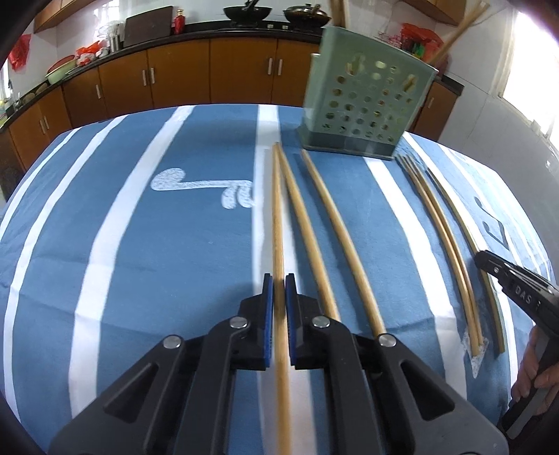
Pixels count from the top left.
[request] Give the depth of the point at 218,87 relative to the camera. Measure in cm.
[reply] 106cm
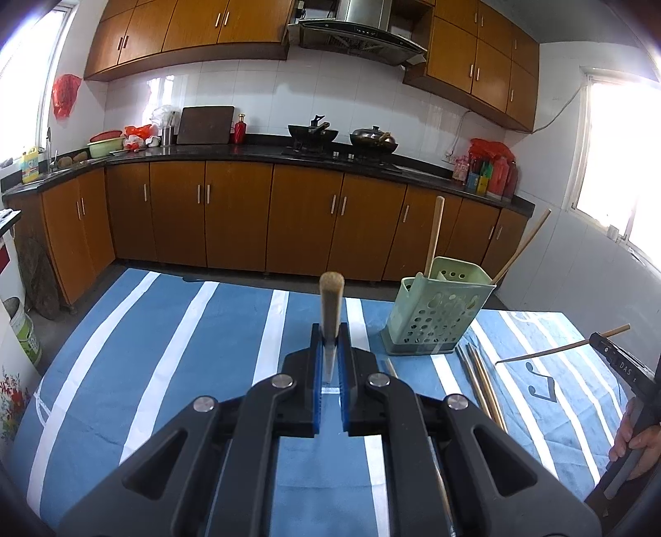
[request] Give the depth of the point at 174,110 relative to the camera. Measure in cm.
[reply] 140cm
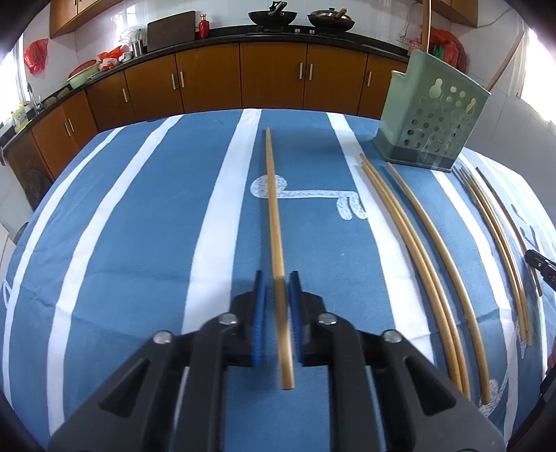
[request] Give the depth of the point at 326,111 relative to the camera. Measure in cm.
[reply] 124cm
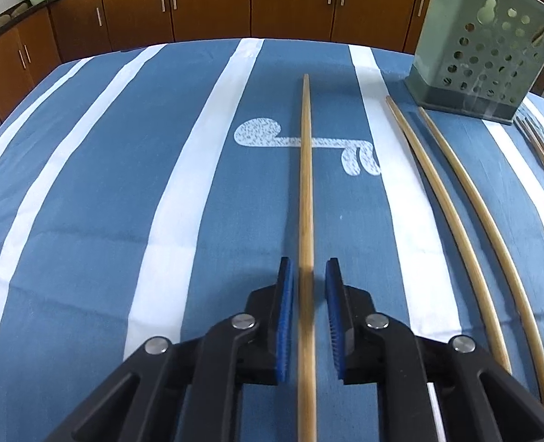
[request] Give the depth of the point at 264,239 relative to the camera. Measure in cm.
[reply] 15cm
